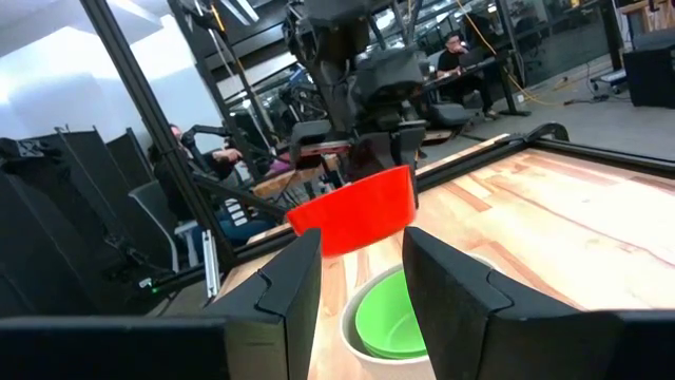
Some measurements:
Is the bright green round plastic bowl at 387,328 still farther away than 380 millimeters along the line the tool tip is pointing?
Nope
After going 300 millimeters forward, am I still short of the red bowl at 364,211?
Nope
sideways move needed to align with the bright green round plastic bowl at 387,328 in millimetres?
right 40
In the camera on the hand, the bright green round plastic bowl at 387,328 is how much up or down from the gripper center line in millimetres?
down 191
